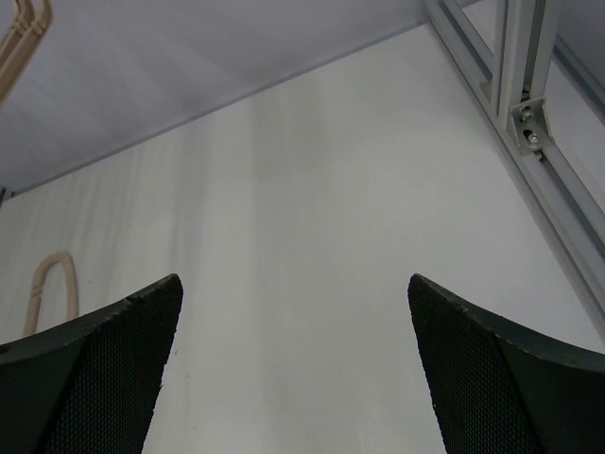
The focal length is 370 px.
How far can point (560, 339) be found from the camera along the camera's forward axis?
34.7 cm

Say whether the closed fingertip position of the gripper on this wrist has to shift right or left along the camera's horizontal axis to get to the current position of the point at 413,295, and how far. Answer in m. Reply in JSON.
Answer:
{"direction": "right", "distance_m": 0.046}

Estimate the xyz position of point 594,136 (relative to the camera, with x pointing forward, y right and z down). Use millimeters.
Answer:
(423, 337, -108)

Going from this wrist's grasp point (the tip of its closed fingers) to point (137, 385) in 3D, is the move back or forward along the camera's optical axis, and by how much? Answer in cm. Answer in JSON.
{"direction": "back", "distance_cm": 4.2}

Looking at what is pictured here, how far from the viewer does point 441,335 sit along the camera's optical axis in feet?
0.372

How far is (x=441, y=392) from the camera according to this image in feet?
0.373

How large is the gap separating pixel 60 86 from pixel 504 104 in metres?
0.730

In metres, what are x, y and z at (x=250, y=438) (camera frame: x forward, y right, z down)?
(0.407, -0.057, 0.231)

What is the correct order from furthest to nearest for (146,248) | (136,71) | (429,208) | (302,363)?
(136,71) > (146,248) > (429,208) > (302,363)

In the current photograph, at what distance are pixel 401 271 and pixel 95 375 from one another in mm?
385

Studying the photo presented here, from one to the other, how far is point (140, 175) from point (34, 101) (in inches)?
9.47

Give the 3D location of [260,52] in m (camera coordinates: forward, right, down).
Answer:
(0.661, -0.075, -0.318)

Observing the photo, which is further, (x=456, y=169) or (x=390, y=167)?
(x=390, y=167)

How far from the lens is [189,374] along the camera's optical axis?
47.2cm

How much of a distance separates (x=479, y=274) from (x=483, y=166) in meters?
0.143

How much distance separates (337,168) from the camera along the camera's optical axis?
0.538 metres

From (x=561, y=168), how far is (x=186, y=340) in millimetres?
491

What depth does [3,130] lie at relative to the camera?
2.441 ft

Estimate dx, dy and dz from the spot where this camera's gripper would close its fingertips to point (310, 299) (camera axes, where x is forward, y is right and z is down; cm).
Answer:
(31.0, 1.4, 6.5)

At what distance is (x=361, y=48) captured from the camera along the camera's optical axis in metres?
0.660

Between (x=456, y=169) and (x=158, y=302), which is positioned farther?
(x=456, y=169)

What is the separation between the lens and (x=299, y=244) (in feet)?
1.647

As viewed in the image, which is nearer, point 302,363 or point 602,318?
point 602,318

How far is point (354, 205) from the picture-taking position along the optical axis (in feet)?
1.638

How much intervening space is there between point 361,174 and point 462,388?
1.435ft

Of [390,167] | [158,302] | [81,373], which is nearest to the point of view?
[81,373]

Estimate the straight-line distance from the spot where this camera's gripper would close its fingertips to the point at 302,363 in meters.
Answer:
0.307
